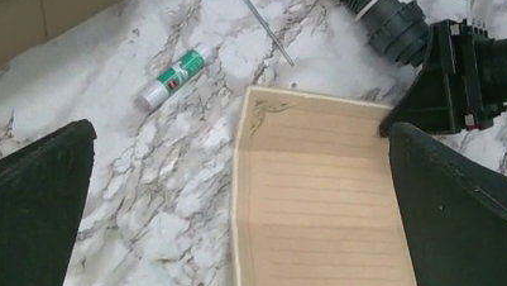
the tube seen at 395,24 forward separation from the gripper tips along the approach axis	286 millimeters.
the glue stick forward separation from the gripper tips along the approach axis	224 millimeters.
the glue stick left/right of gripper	Left.
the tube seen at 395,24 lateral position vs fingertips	143 millimeters right.
